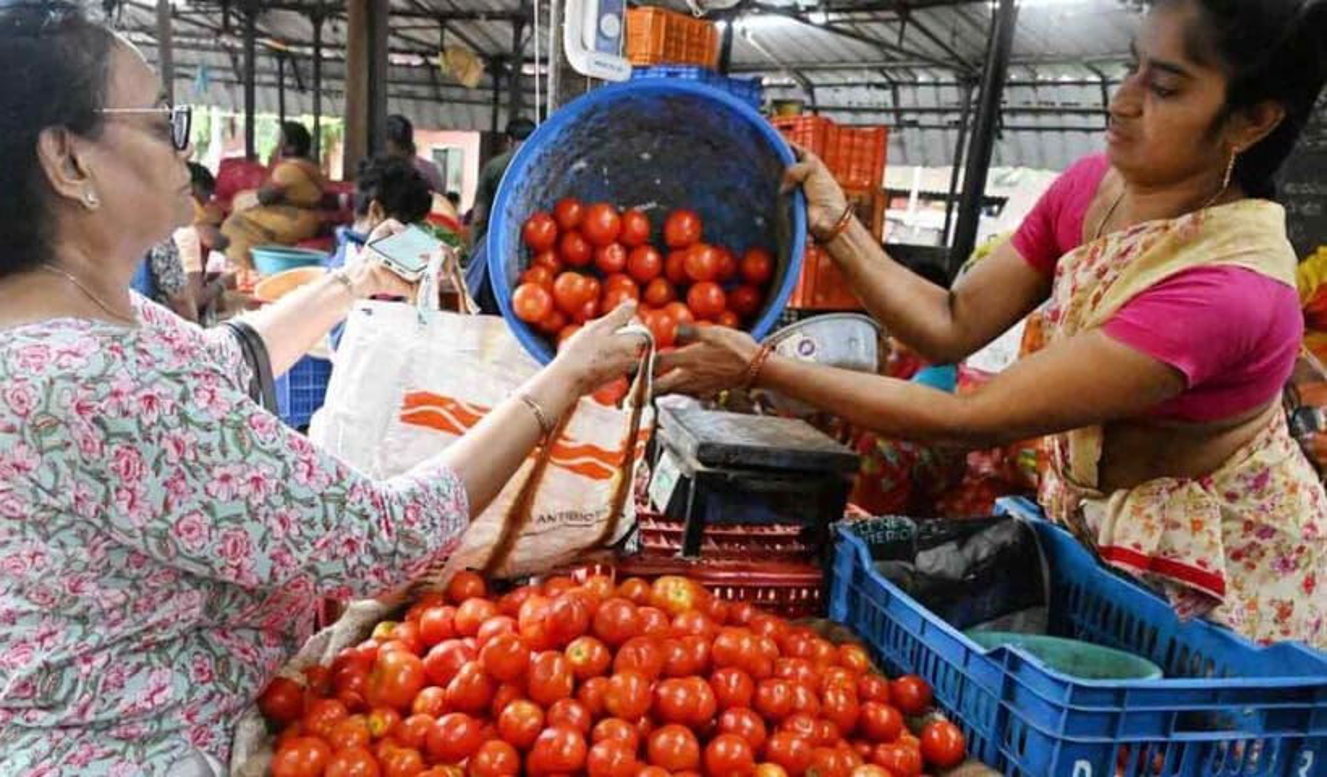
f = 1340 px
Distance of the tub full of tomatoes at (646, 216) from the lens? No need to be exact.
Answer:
2.1 m
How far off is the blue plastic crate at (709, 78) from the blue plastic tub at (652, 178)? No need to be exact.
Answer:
1.2 m
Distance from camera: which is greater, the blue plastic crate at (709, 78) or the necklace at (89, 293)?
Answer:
the blue plastic crate
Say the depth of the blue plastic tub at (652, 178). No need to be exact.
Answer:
2.1 m
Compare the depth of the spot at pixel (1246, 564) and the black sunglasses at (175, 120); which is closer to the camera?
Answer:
the black sunglasses at (175, 120)
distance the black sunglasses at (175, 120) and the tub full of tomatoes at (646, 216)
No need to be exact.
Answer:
0.7 m
